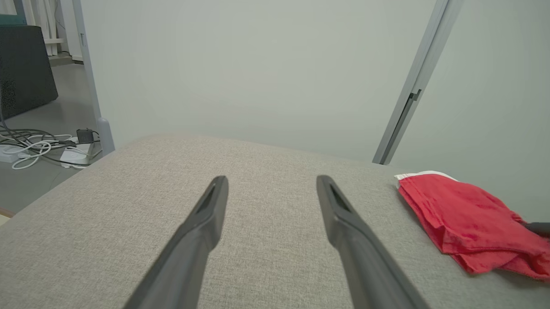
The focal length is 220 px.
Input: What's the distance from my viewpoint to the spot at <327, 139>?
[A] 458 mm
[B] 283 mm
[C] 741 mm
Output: C
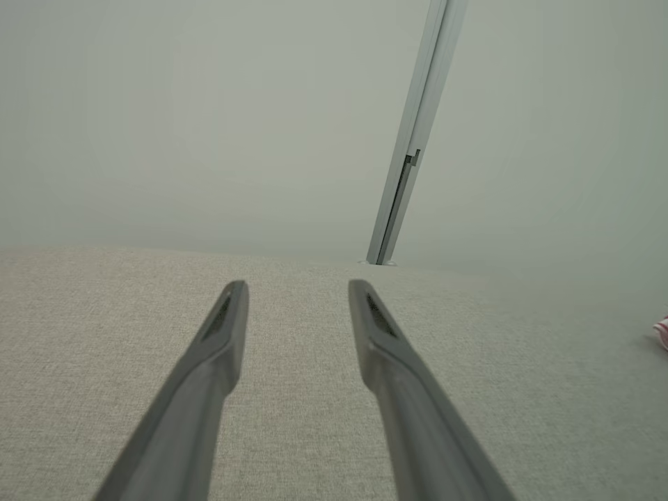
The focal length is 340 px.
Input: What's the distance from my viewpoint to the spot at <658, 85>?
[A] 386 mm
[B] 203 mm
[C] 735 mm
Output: C
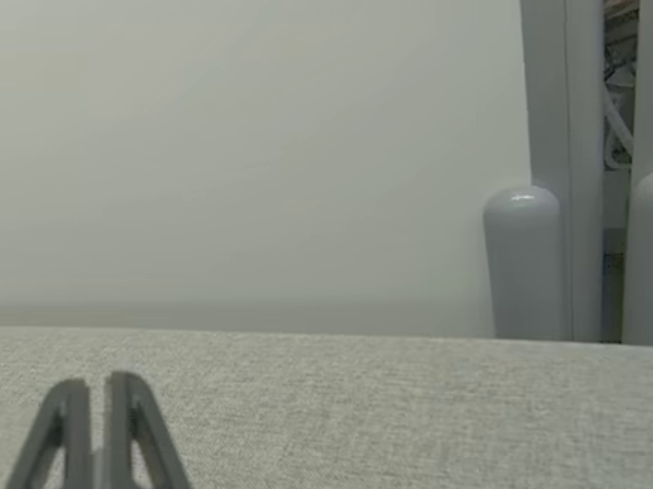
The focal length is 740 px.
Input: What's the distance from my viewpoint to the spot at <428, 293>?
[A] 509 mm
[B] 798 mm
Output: A
